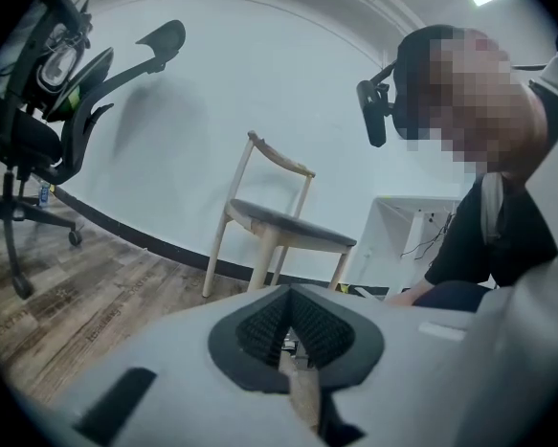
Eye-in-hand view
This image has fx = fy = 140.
<question>How much distance separates the camera from the spot at pixel (288,151)?
A: 136 cm
B: 74 cm</question>
<answer>B</answer>
<question>Out of the spot at pixel (334,164) and the spot at pixel (413,162), which is closer in?
A: the spot at pixel (334,164)
B: the spot at pixel (413,162)</question>
<answer>A</answer>
<question>Estimate the distance between the camera and the spot at pixel (412,162).
A: 100 cm
B: 46 cm
C: 483 cm
D: 220 cm</question>
<answer>A</answer>
<question>Which is further off, the spot at pixel (272,221) or the spot at pixel (323,211)?
A: the spot at pixel (272,221)
B: the spot at pixel (323,211)</question>
<answer>B</answer>
<question>Could you estimate how far the spot at pixel (384,189) is from the camera?
A: 54 cm
B: 94 cm</question>
<answer>B</answer>
